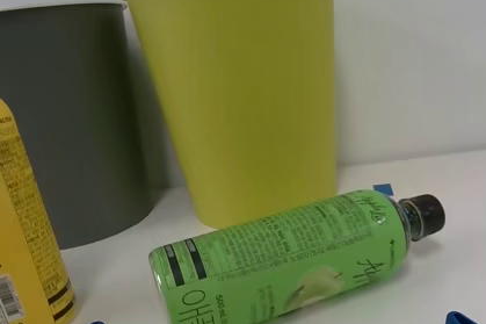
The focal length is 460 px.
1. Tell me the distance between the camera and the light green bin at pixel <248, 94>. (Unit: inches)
15.4 inches
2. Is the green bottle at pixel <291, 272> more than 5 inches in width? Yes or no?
No
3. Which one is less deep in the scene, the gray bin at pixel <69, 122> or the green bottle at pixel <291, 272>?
The green bottle
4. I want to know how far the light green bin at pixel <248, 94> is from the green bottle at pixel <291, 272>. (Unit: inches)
7.1 inches
